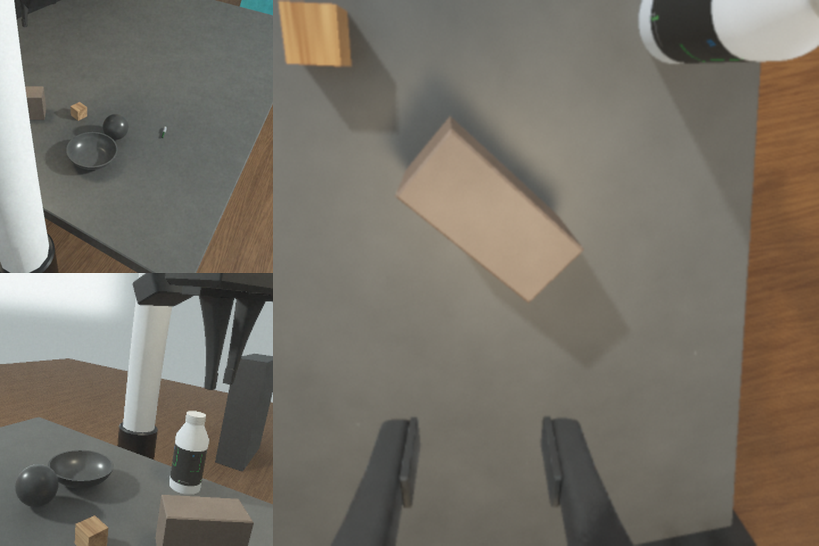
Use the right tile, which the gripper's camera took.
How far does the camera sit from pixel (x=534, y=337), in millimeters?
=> 337 millimeters.
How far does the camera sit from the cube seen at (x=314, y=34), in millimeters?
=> 200 millimeters.
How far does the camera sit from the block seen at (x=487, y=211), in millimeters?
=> 220 millimeters.
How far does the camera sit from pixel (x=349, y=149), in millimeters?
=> 251 millimeters.
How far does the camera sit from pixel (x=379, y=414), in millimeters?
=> 339 millimeters.
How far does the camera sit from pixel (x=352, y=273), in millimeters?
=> 284 millimeters.
